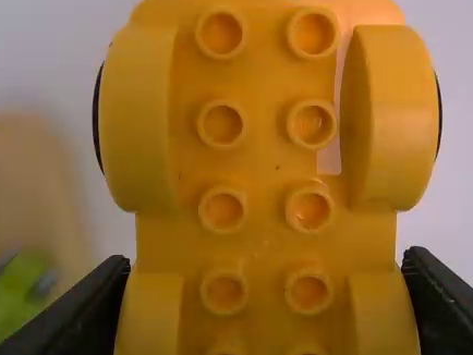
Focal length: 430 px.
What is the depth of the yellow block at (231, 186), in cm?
7.2
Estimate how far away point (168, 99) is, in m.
0.066
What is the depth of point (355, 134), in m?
0.071
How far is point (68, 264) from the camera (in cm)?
25.6
